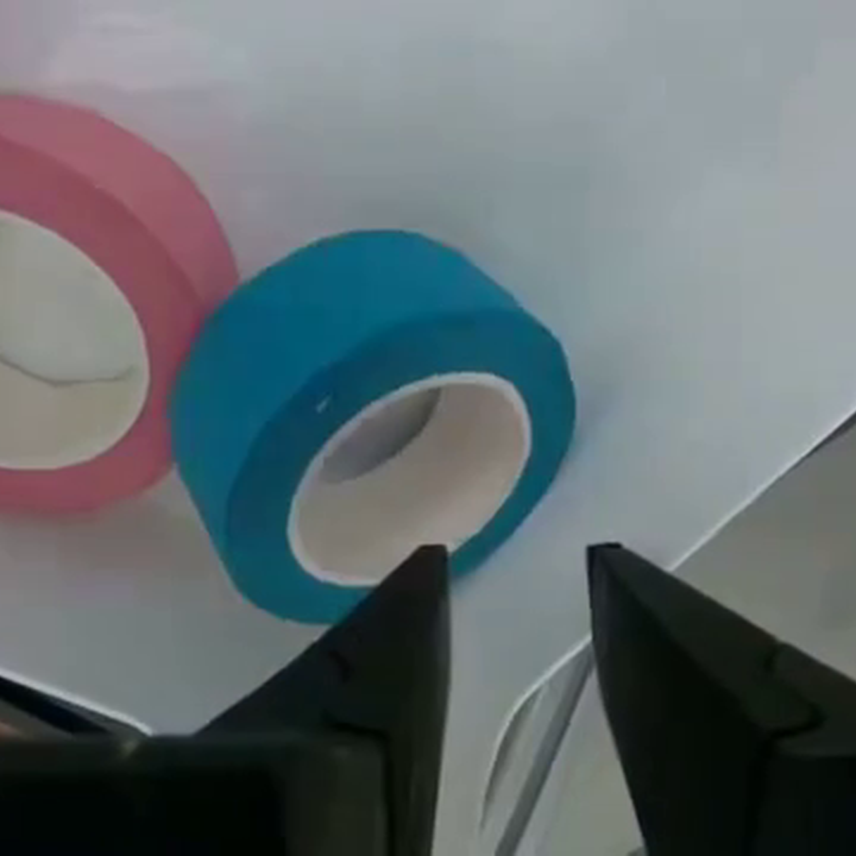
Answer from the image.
Panning a tight window horizontally from the pink-red roll seen at (22,155) toward the blue tape roll seen at (372,322): is that a pan to the right or left? right
To get the red tape roll seen at (1,269) farther from the gripper, should someone slide it right or left in the camera image? left
Sweeping your gaze down the frame from its upper edge, which would you notice first, the blue tape roll seen at (372,322) or the pink-red roll seen at (22,155)? the pink-red roll
Suppose the image is rotated 180 degrees. Which of the pink-red roll seen at (22,155) or the blue tape roll seen at (372,322) would end up nearer the top edge? the blue tape roll
If the camera pans steadily, which direction, right or left, keeps the red tape roll seen at (1,269) in view the longest? left
Put a dot at the midpoint of the blue tape roll seen at (372,322) and the pink-red roll seen at (22,155): is the blue tape roll seen at (372,322) to the dot's left or right? right
